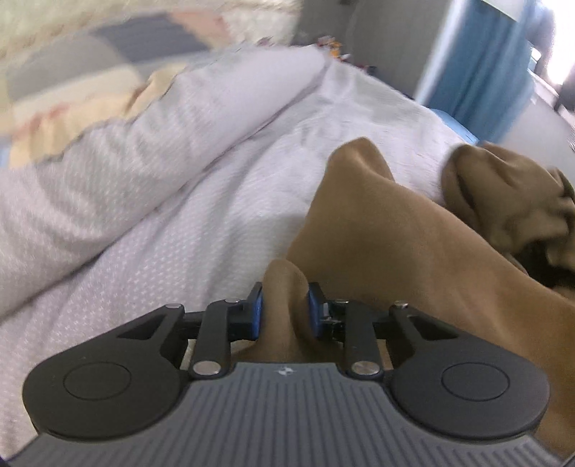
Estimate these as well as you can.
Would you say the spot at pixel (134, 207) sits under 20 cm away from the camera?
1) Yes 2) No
1
